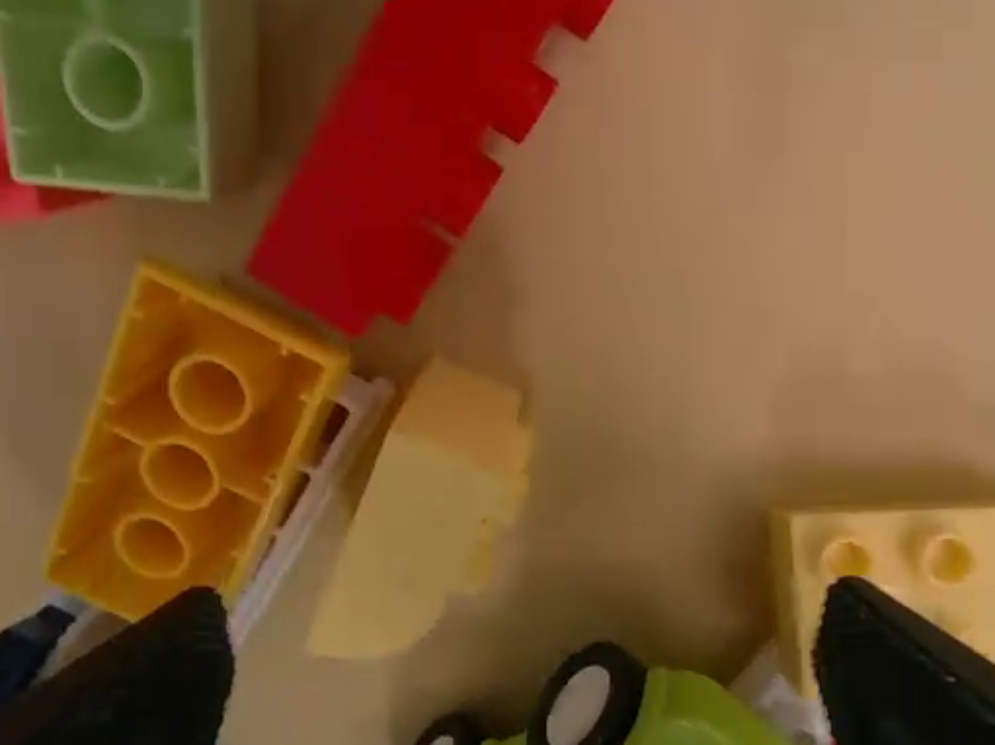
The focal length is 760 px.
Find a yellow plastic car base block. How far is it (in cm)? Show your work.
Location: (213, 404)
Opposite edges: (91, 419), (283, 499)
Apparent size = sqrt((283 - 91)**2 + (499 - 419)**2) = 208 px
True size ~ 3.4 cm
Distance from the camera = focal length * true size / apparent size = 760 * 3.4 / 208 = 12.4 cm
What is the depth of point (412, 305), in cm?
11.7
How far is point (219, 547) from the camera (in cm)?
13.0
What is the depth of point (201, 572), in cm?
13.1
